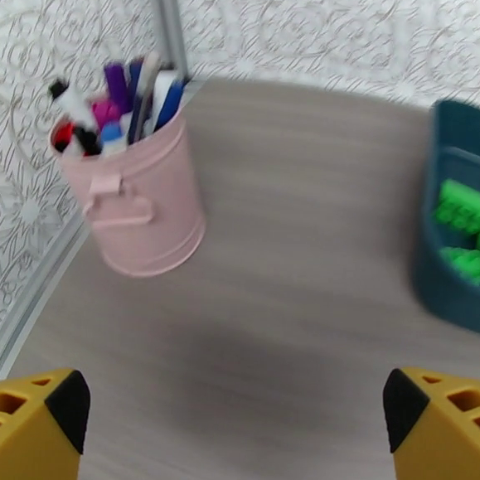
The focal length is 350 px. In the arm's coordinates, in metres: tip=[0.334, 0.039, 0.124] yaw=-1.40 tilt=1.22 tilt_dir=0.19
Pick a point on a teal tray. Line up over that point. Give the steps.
Teal tray: pixel (463, 306)
Spot straight below the gripper: (239, 448)
Offset right in the image: about 0.147 m
Offset up in the image: about 0.059 m
Image right, in the arm's axes = (cos(yaw), sin(yaw)) = (cos(-1.40), sin(-1.40)) = (0.170, -0.985)
Image up, in the arm's axes = (-sin(yaw), cos(yaw)) = (0.985, 0.170)
Move = offset right * image right + offset up * image up = 0.147 * (0.170, -0.985) + 0.059 * (0.985, 0.170) = (0.083, -0.135) m
Target = tip + move = (0.334, 0.039) + (0.083, -0.135) = (0.417, -0.096) m
Length of the move = sqrt(0.083^2 + (-0.135)^2) = 0.158 m
Lined up before moving (within 0.02 m)? 0.158 >= 0.02, so no
